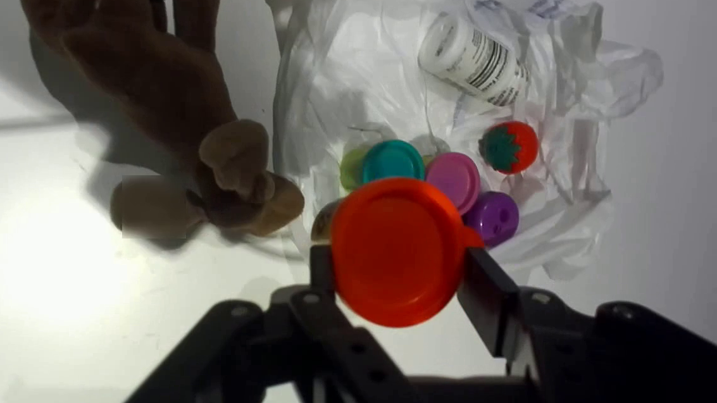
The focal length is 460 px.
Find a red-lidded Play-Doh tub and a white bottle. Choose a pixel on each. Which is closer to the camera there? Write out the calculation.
Red-lidded Play-Doh tub: pixel (398, 253), depth: about 15.9 cm
White bottle: pixel (476, 59), depth: about 35.2 cm
Depths: 15.9 < 35.2
Answer: red-lidded Play-Doh tub
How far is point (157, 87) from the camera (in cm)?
24.2
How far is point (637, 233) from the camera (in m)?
0.546
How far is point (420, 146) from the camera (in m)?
0.393
